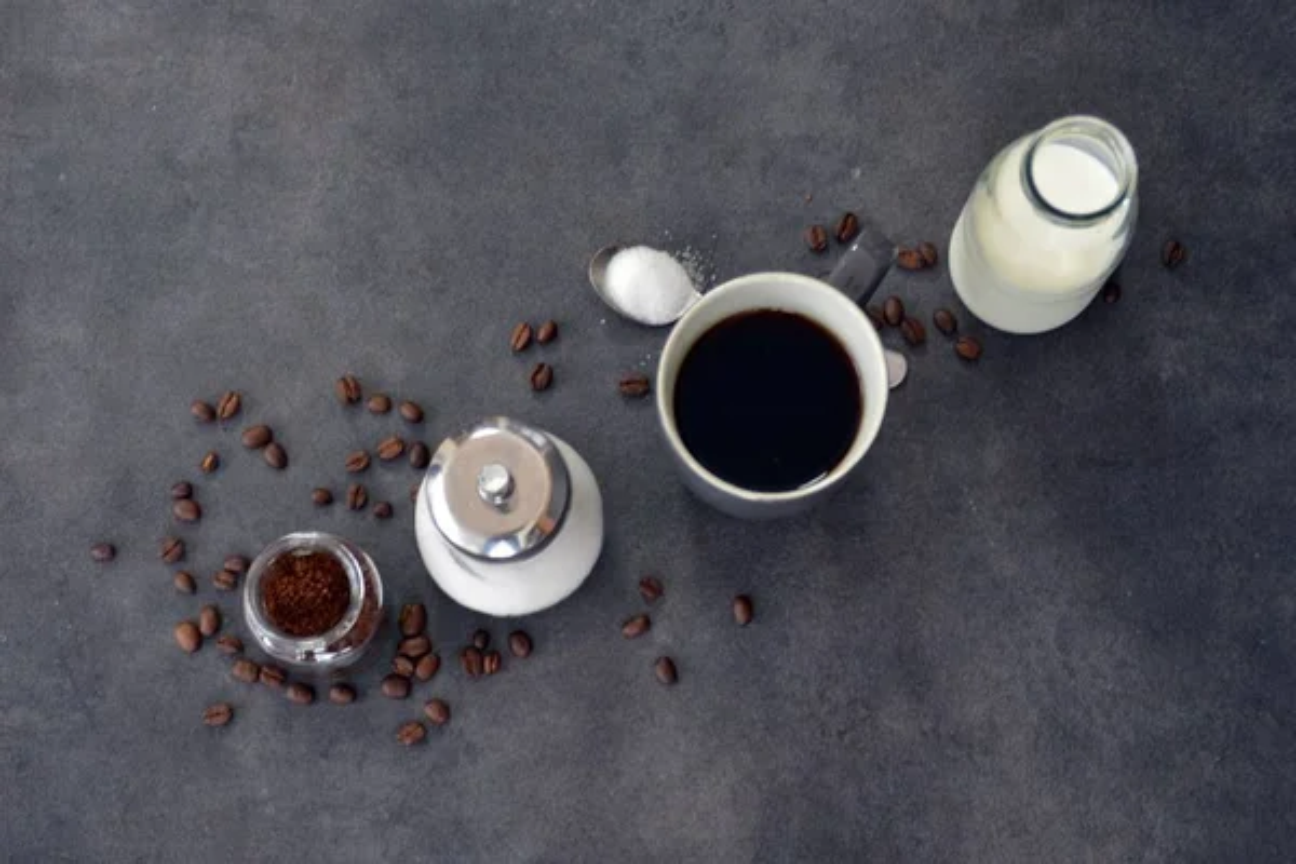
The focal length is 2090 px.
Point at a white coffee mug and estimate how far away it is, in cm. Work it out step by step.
Position in the image: (819, 314)
Opposite edges: (726, 513), (811, 279)
Apparent span = sqrt((811 - 726)**2 + (513 - 279)**2) = 249 px
Actual span ~ 9.9 cm
Depth = focal length * actual span / apparent span = 2090 * 9.9 / 249 = 83.1 cm
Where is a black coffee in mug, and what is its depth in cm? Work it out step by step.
Position in the image: (767, 400)
Opposite edges: (677, 385), (862, 415)
Apparent span = sqrt((862 - 677)**2 + (415 - 385)**2) = 187 px
Actual span ~ 7.7 cm
Depth = focal length * actual span / apparent span = 2090 * 7.7 / 187 = 86.1 cm
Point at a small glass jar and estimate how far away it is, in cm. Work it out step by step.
Position in the image: (335, 636)
Opposite edges: (284, 536), (344, 668)
Apparent span = sqrt((344 - 284)**2 + (668 - 536)**2) = 145 px
Actual span ~ 6.2 cm
Depth = focal length * actual span / apparent span = 2090 * 6.2 / 145 = 89.4 cm
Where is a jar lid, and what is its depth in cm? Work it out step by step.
Position in the image: (497, 489)
Opposite edges: (428, 502), (567, 474)
Apparent span = sqrt((567 - 428)**2 + (502 - 474)**2) = 142 px
Actual span ~ 5.7 cm
Depth = focal length * actual span / apparent span = 2090 * 5.7 / 142 = 83.9 cm
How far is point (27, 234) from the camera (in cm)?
95.1
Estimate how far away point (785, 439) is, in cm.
86.4
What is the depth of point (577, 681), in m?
0.93
